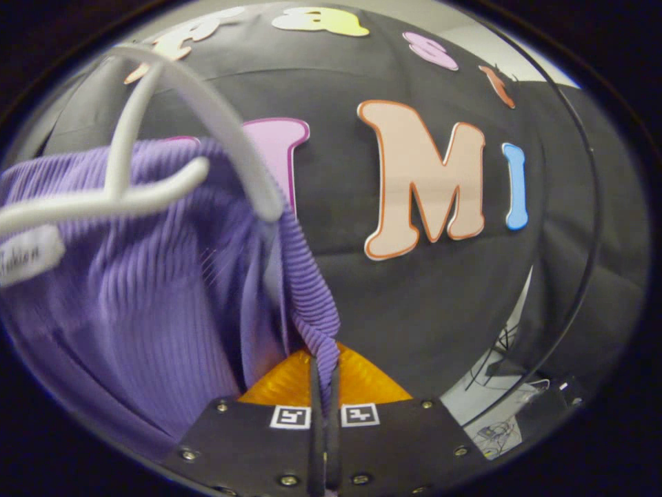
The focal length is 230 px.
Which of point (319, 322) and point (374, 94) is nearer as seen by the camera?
point (319, 322)

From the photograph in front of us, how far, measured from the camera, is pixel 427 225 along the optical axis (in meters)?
0.37

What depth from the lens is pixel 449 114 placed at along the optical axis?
32.6 centimetres

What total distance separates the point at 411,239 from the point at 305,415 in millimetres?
355

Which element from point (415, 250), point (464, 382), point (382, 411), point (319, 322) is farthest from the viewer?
point (464, 382)

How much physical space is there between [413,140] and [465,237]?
25.7 centimetres

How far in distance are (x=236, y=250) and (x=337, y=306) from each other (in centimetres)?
26.9

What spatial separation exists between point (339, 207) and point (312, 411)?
0.30 metres

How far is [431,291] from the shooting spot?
42.1 centimetres

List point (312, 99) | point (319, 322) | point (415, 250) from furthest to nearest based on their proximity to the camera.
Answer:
1. point (415, 250)
2. point (312, 99)
3. point (319, 322)

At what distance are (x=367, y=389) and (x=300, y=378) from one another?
1.35 inches

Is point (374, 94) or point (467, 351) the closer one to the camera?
point (374, 94)

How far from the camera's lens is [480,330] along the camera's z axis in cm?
53.5

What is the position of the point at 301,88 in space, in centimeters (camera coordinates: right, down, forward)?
(-4.3, -28.9, 25.9)

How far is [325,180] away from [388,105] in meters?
0.18

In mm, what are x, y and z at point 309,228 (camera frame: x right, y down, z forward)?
(-32, -33, 326)

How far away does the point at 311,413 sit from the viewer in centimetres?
6.4

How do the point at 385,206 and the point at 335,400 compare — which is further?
the point at 385,206

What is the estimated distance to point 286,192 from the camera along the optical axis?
0.30m

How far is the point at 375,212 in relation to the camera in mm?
336

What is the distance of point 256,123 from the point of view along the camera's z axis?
0.851 ft

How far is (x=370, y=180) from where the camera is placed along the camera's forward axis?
1.052ft

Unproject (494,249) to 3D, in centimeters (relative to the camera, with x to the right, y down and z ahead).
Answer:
(42.6, 0.0, 46.0)
